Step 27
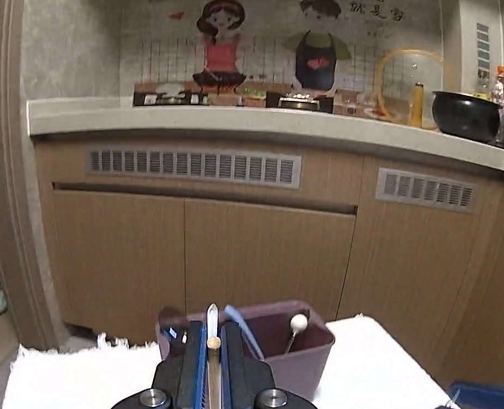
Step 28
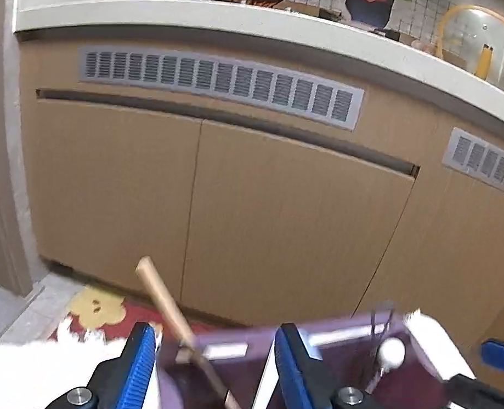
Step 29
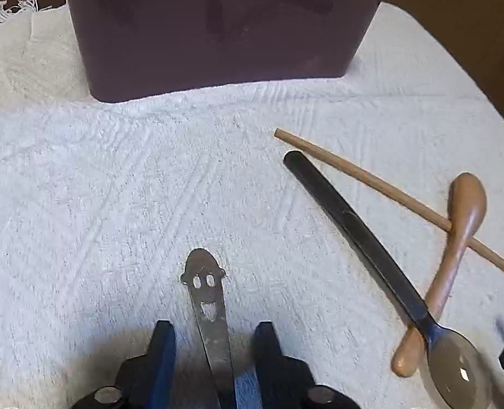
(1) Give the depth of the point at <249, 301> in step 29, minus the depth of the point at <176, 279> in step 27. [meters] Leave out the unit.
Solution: -0.81
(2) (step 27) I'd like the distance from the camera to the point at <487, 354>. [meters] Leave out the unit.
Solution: 0.70
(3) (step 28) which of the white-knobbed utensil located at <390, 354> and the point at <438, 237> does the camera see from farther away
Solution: point at <438, 237>
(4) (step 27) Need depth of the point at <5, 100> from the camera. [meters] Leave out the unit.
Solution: 0.74
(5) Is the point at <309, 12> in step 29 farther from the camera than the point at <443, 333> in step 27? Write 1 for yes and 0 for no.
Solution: 0
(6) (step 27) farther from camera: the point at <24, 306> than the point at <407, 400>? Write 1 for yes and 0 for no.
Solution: 1
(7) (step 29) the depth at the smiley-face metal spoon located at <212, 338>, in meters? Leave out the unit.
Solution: 0.12
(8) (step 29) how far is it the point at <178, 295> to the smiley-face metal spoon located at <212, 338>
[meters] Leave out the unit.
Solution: 0.02
